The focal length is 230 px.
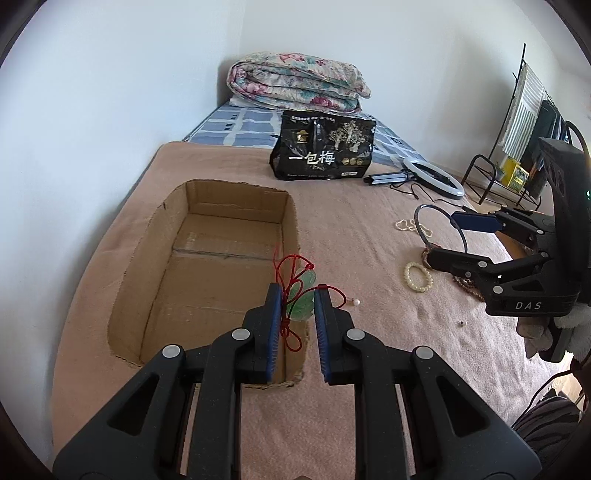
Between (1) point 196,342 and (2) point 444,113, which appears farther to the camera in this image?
(2) point 444,113

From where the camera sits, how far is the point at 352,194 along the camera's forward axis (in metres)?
0.483

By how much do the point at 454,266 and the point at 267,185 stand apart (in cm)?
37.9

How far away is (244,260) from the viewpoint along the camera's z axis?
292 mm

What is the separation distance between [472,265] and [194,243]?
314mm

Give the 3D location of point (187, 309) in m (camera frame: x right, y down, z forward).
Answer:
(-0.121, 0.086, 0.224)

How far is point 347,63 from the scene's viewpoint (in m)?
0.932

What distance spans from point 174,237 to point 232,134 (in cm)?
51.5

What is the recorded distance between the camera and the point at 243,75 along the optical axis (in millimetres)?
884

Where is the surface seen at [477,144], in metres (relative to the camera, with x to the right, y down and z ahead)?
(1.860, -0.903, 1.647)

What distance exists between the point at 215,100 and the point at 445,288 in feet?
3.808

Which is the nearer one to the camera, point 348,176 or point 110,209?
point 110,209

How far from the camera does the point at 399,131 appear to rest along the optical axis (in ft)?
5.324

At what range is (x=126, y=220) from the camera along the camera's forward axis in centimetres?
30.1

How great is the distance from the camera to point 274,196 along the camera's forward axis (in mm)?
328

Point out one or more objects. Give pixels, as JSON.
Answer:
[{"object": "red knotted cord", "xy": [298, 293]}]

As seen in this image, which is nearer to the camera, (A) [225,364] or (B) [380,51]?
(A) [225,364]

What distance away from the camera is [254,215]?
13.71 inches
